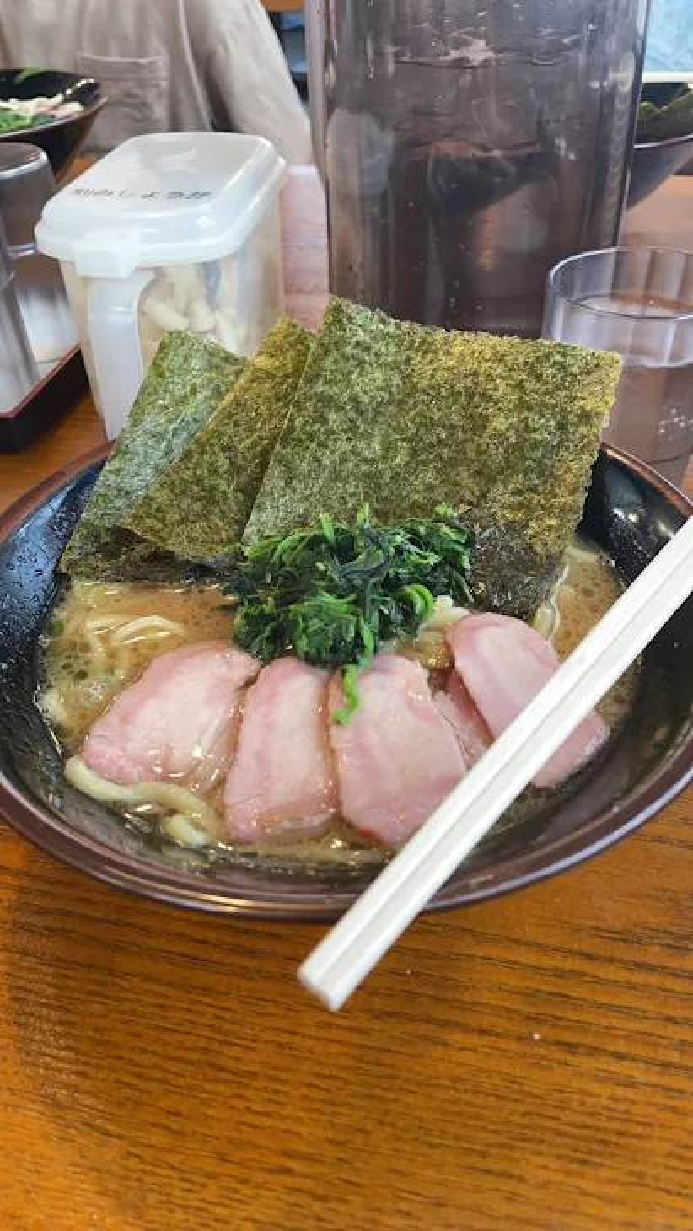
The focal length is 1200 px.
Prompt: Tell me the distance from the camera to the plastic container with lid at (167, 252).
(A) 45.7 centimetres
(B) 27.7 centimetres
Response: A

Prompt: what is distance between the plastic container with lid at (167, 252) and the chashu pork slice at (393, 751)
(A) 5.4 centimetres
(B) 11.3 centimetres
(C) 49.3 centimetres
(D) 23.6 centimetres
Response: D

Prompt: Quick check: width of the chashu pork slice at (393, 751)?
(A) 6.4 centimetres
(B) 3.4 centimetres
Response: B

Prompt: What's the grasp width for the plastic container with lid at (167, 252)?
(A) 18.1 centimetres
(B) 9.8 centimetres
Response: B

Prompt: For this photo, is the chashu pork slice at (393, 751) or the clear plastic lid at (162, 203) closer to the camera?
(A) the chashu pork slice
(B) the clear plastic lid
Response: A

